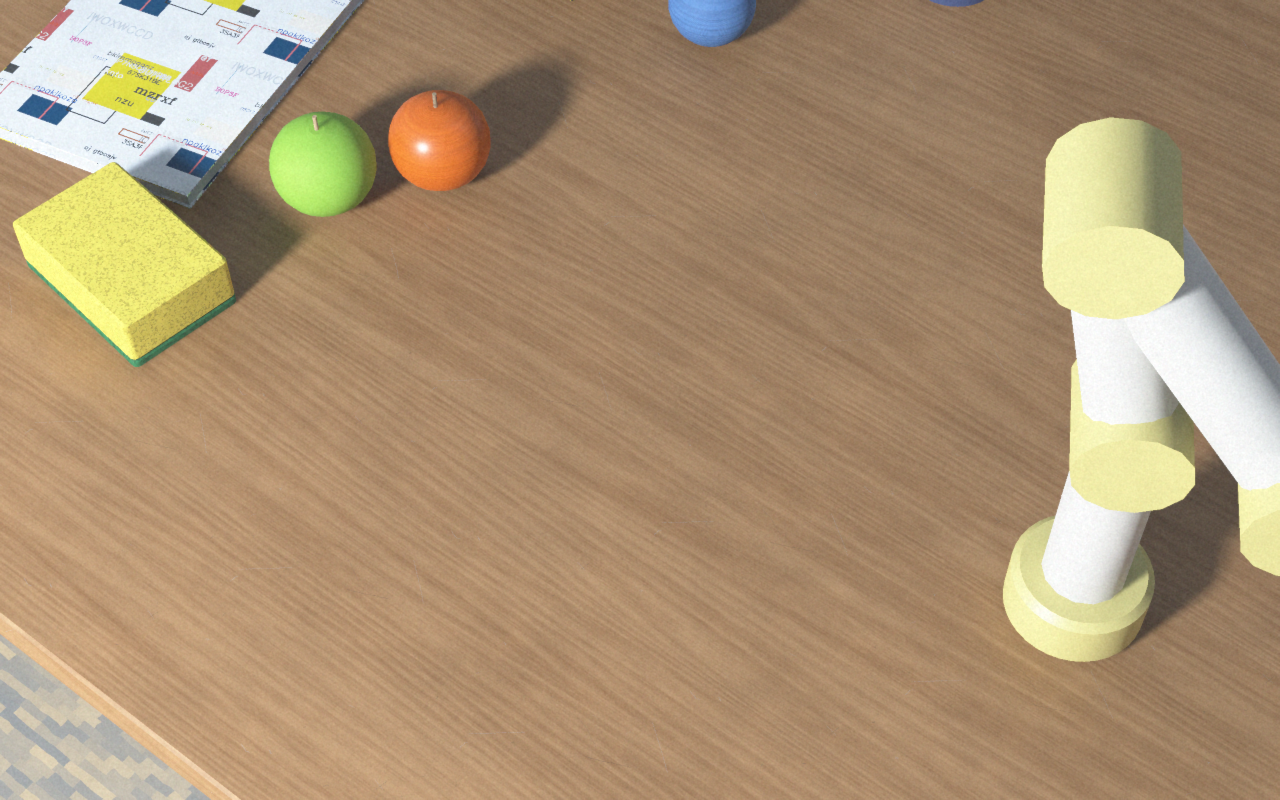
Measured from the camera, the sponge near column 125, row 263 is 111.2 centimeters away.
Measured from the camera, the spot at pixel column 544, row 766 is 96.2 centimeters away.
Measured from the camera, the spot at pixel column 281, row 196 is 116.9 centimeters away.
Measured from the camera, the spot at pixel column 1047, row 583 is 98.5 centimeters away.
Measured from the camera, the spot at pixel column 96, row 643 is 100.5 centimeters away.
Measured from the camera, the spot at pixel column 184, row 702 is 98.4 centimeters away.
